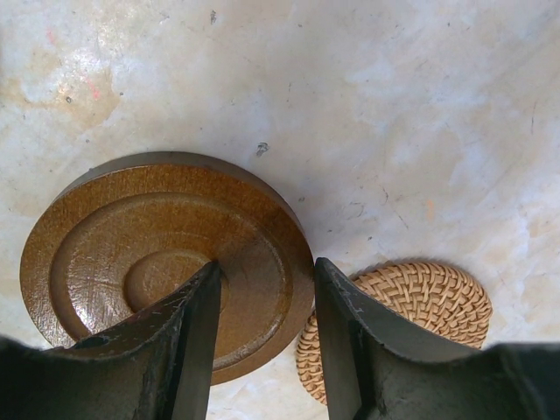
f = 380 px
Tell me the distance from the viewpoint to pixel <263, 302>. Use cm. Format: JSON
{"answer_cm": 15.3}
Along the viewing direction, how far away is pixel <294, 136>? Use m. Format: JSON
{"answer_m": 0.134}
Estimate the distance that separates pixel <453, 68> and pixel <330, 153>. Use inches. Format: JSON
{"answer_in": 2.0}
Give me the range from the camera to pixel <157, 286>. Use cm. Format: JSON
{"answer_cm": 14.7}
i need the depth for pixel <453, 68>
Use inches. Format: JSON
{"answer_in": 5.1}
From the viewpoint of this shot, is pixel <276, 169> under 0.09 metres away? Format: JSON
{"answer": false}
